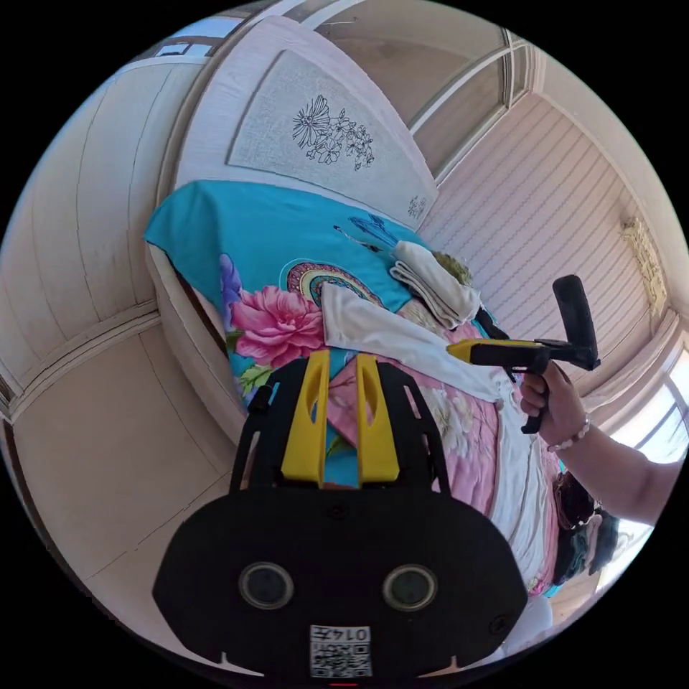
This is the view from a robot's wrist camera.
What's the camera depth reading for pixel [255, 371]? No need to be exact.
0.19 metres
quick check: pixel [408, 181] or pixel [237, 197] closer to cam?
Pixel [237, 197]
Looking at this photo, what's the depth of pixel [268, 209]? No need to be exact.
0.36 metres
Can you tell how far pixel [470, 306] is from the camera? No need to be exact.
0.53 metres
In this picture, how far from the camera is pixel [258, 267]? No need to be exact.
0.26 metres
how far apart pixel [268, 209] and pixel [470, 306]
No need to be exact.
0.59 metres
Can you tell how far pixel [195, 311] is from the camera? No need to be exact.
0.22 metres
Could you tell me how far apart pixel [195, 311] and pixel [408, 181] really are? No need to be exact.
1.23 metres
